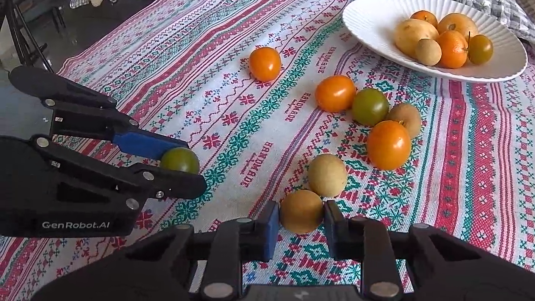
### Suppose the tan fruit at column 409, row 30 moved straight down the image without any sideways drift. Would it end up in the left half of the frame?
no

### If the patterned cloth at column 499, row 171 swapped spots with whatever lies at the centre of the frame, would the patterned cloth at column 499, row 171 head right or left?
left

